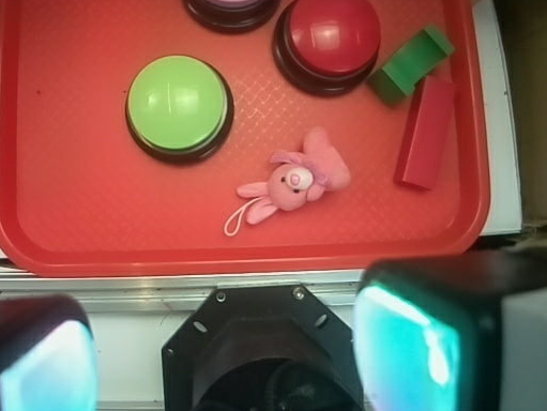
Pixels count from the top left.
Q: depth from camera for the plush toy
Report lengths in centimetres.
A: approximately 26.1 centimeters
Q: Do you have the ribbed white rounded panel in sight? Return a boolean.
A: false
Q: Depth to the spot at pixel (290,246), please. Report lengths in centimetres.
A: approximately 29.3 centimeters
